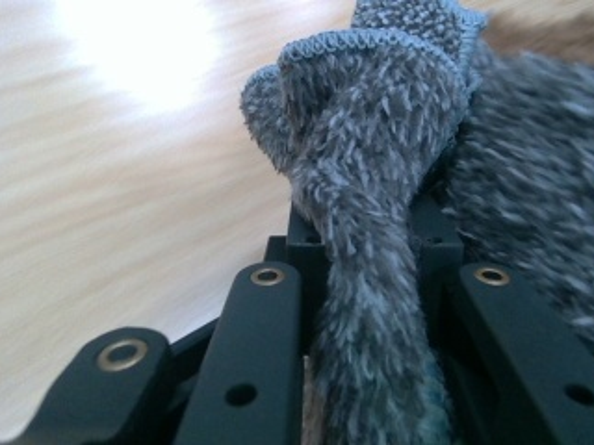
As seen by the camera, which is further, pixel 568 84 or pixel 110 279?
pixel 110 279

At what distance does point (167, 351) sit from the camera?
64mm

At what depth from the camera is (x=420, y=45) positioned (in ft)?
0.317

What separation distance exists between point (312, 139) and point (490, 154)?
5.6 centimetres

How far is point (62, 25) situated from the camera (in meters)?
0.299

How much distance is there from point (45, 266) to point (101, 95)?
119 mm

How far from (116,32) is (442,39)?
0.880 feet

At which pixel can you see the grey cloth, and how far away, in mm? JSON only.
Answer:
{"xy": [375, 186], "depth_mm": 89}

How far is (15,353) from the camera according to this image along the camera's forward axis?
6.99 inches

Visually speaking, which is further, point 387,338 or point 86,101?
point 86,101

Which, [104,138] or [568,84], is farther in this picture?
[104,138]

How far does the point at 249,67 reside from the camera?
0.940ft

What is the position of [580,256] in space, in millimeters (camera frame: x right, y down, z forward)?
(73, 9, 97)

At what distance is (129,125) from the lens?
251 mm

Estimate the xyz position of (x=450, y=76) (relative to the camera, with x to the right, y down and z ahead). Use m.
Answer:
(0.037, -0.036, 0.095)

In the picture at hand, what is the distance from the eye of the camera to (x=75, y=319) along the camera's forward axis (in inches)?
7.33

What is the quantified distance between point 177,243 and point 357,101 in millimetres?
141

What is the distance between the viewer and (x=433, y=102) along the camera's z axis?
0.094 m
